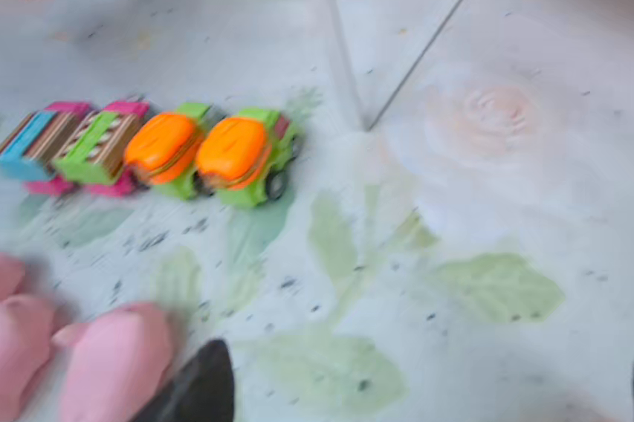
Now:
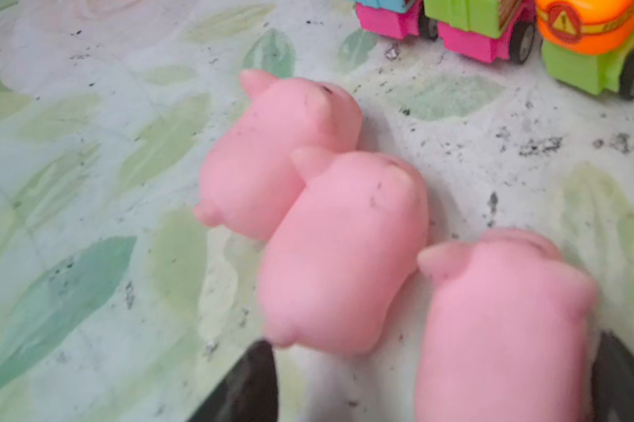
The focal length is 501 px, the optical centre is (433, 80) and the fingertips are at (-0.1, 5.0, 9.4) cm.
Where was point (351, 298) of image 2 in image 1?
out of view
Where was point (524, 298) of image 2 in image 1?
[117, 338]
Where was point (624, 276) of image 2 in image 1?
[186, 304]
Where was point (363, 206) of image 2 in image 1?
out of view
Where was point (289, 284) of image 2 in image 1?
out of view
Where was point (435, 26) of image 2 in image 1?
[77, 182]
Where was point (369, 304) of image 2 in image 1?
out of view
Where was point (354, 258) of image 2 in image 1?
out of view
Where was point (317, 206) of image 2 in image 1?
out of view
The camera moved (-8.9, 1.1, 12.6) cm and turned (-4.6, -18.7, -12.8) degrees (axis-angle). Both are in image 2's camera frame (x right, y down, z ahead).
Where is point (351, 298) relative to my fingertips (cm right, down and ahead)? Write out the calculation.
Match in image 1: out of view, so can't triangulate
Depth by eye ≈ 9.8 cm
Right of the camera ≈ -1.6 cm
Down from the camera ≈ 4.0 cm
Offset = (right, down, depth) - fingertips = (-1.6, 4.0, 9.8) - (-0.1, 5.0, 9.4) = (-1.5, -1.0, 0.4) cm
Between the fingers? maybe
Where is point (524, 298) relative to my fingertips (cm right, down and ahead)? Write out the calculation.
Match in image 1: (117, 338)
Lens distortion: small
Corrected for the turn = (117, 338) rotated by (4.6, 18.7, 12.8) degrees = (282, 211)
Disparity in x = 282 - 524 = -242 px
Pixels from centre = 282 - 433 = -151 px
Depth = (focal length * move right - pixels from centre * move ahead) / disparity = (501 * (-8.9) - (-151) * 12.6) / (-242) = (-4458.9 - (-1902.6)) / (-242) = -2556.3 / (-242) = 10.6 cm
Right of the camera ≈ 1.9 cm
Down from the camera ≈ 4.3 cm
Offset = (right, down, depth) - fingertips = (1.9, 4.3, 10.6) - (-0.1, 5.0, 9.4) = (2.0, -0.7, 1.2) cm
Between the fingers? maybe
